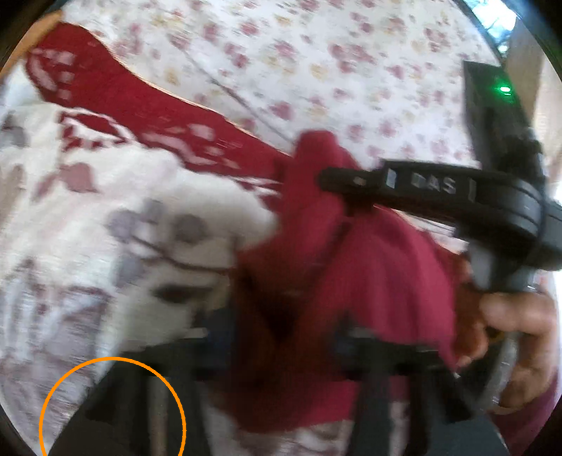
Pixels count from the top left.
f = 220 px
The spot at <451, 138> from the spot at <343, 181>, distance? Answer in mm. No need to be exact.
410
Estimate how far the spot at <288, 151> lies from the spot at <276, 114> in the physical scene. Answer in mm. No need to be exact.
58
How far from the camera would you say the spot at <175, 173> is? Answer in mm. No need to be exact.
161
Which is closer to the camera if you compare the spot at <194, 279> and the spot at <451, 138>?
spot at <194, 279>
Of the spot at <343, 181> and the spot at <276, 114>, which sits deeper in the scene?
spot at <276, 114>
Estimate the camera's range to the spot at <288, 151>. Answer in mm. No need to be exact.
301
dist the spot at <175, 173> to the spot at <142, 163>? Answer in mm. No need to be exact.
31
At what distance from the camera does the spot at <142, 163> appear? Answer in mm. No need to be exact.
146
